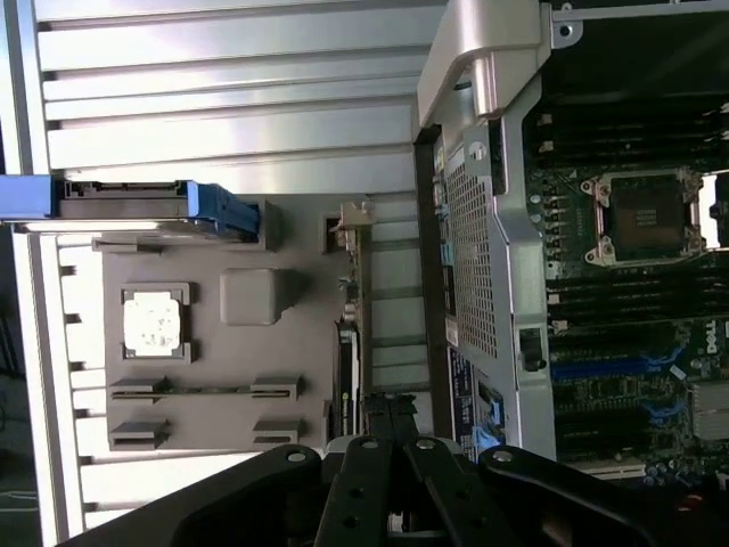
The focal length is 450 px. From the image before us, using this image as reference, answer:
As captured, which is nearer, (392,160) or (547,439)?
(547,439)

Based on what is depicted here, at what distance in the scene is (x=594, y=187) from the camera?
0.35m

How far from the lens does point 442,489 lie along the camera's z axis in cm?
8.8

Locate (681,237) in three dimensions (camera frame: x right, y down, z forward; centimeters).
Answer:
(25.3, -3.3, 35.3)

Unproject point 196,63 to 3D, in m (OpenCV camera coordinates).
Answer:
(-0.138, -0.178, 0.367)

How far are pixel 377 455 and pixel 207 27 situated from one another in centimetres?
38.4

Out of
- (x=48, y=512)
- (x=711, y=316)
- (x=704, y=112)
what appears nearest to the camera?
(x=711, y=316)

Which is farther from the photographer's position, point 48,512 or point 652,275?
point 48,512

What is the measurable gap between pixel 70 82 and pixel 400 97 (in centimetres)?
27.4

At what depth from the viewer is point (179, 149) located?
1.212ft

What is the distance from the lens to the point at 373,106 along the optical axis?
36.8cm

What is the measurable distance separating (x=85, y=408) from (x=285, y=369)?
174 millimetres

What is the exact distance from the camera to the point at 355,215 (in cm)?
24.6

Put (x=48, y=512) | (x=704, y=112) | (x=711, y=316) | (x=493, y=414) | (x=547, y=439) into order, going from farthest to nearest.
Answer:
(x=48, y=512), (x=704, y=112), (x=711, y=316), (x=493, y=414), (x=547, y=439)

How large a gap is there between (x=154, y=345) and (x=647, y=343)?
0.39 meters

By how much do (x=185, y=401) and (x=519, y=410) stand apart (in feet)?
0.89

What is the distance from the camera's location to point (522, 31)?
200 mm

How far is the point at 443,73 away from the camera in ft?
0.76

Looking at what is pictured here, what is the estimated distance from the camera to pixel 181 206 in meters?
0.21

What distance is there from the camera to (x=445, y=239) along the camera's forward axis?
336mm

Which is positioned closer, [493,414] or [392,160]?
[493,414]

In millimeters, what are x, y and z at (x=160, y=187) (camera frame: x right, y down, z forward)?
(-98, -44, 215)

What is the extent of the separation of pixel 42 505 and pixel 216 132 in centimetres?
34.8
